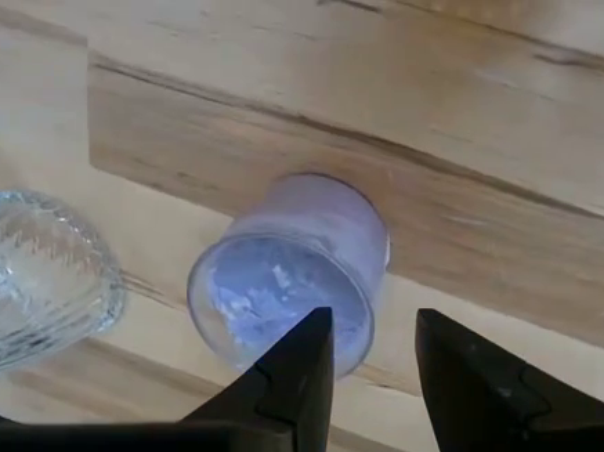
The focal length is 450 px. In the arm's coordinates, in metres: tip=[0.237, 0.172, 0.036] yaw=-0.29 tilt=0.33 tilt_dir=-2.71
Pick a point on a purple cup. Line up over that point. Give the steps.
Purple cup: pixel (289, 272)
Where the gripper would land: (406, 229)
Error right in the image ~ -0.029 m
Error up in the image ~ 0.000 m
Image right, in the arm's axes = (cos(yaw), sin(yaw)) = (cos(-0.29), sin(-0.29)) = (0.958, -0.286)
Image up, in the arm's axes = (-sin(yaw), cos(yaw)) = (0.286, 0.958)
Move = error right * image right + error up * image up = -0.029 * (0.958, -0.286) + 0.000 * (0.286, 0.958) = (-0.028, 0.008) m
New position = tip + move = (0.237, 0.172) + (-0.028, 0.008) = (0.209, 0.180) m
Length of the move = sqrt((-0.028)**2 + 0.008**2) = 0.029 m
Lined up to begin with (within 0.02 m)? 0.029 >= 0.02, so no
